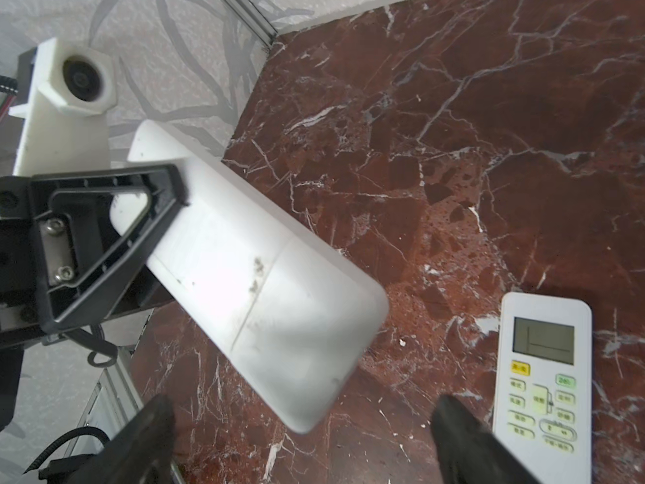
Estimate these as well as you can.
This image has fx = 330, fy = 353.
left shift needed to align gripper with the white remote control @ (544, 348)? No
Tell me the along-axis distance from the gripper's tips to the white remote control. [cm] 11.3
